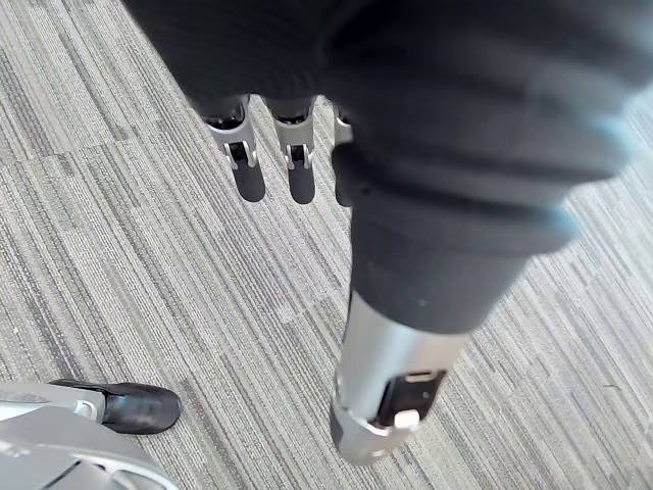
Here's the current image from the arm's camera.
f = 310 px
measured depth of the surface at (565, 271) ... 114 centimetres
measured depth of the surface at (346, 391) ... 9 centimetres
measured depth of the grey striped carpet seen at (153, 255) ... 56 centimetres
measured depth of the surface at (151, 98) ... 65 centimetres
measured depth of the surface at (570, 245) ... 122 centimetres
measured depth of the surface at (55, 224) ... 51 centimetres
